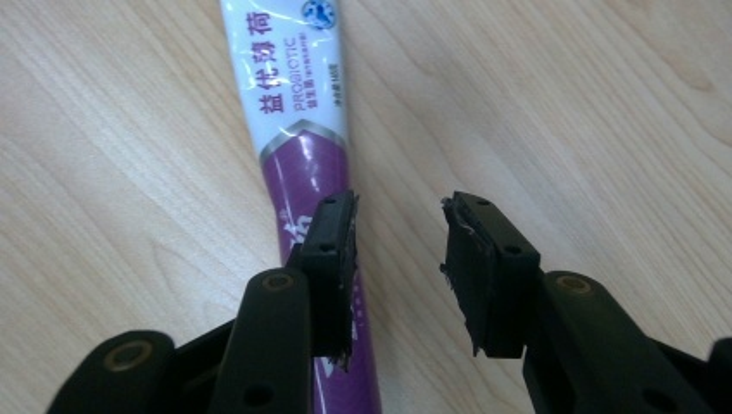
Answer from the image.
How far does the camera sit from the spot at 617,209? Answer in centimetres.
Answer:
16.5 cm.
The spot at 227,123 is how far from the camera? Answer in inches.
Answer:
5.8 in.
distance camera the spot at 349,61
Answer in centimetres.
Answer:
15.2 cm.
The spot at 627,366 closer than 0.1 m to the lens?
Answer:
Yes.
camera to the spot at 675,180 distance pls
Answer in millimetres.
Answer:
167 mm.
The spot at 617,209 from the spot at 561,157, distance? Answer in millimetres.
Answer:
35 mm.
